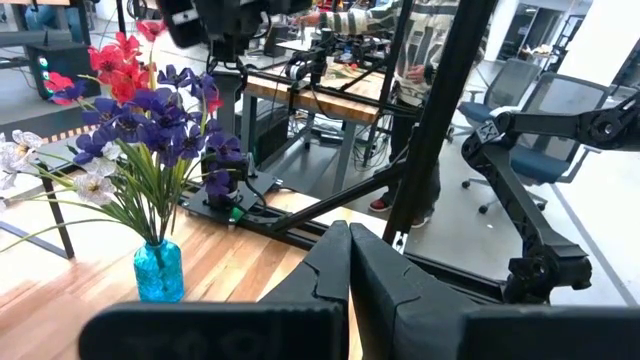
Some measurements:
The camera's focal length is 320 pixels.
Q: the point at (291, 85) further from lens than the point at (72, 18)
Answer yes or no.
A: No.
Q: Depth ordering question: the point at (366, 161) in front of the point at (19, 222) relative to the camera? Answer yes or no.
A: No.
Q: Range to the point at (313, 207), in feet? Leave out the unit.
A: 2.0
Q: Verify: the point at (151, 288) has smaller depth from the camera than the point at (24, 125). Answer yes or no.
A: Yes.
